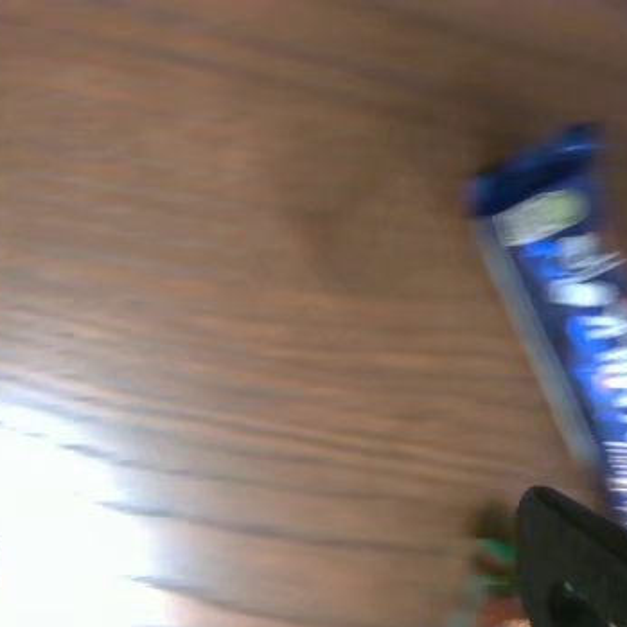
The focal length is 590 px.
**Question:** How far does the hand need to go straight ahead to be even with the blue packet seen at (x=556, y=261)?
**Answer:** 8.5 centimeters.

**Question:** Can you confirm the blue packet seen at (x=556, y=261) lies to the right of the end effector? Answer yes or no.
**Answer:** Yes.

